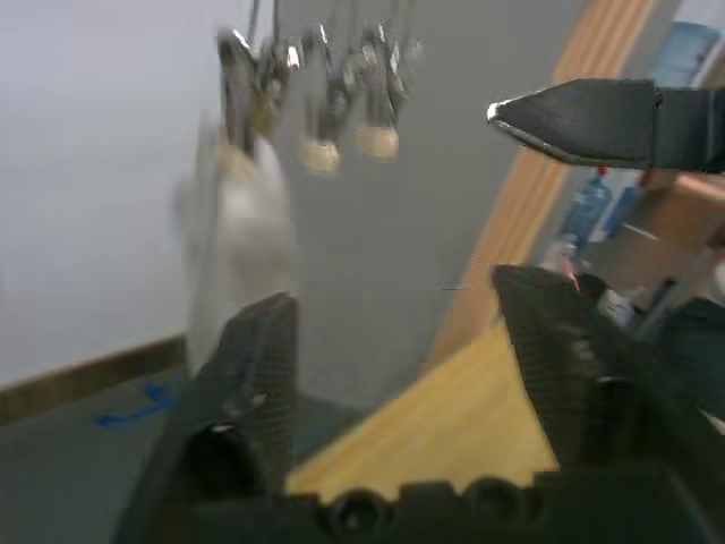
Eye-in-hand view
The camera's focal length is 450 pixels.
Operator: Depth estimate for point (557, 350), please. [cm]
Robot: around 7.4 cm
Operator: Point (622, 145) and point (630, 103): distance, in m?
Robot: around 0.013 m
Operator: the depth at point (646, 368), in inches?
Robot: around 2.6 in
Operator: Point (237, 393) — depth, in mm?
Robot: around 68 mm
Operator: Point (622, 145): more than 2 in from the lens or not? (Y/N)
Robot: Y
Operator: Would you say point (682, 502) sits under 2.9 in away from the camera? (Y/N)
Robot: Y
